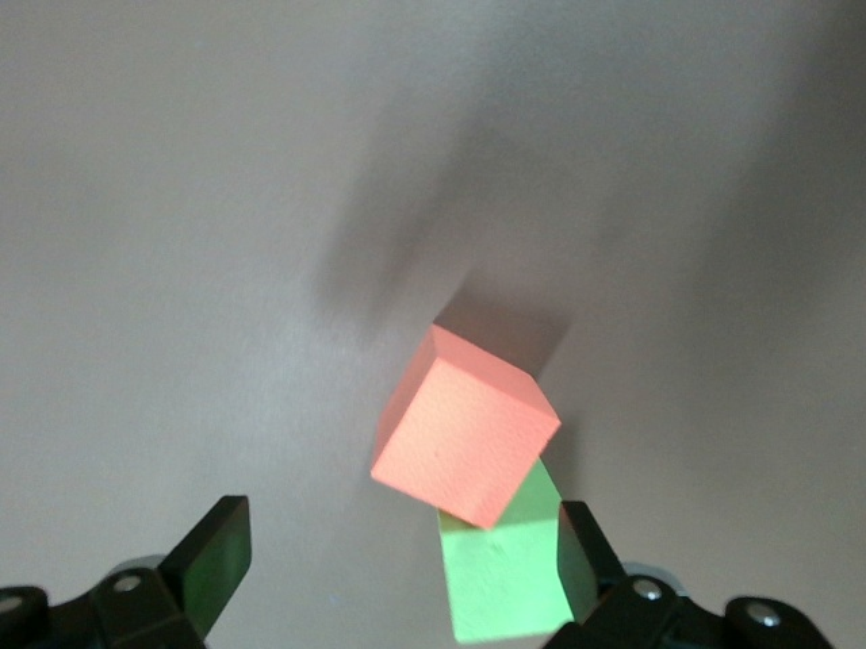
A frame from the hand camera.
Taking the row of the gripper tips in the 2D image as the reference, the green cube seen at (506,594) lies below it.
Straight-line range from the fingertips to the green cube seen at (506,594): 10.7 cm.
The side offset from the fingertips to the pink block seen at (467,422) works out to 2.3 cm to the right.
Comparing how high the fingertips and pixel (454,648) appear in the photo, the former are higher.
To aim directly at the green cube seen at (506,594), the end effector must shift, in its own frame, down.
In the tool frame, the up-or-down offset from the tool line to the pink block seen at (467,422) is 1.9 cm up.
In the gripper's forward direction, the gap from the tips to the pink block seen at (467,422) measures 5.5 cm.
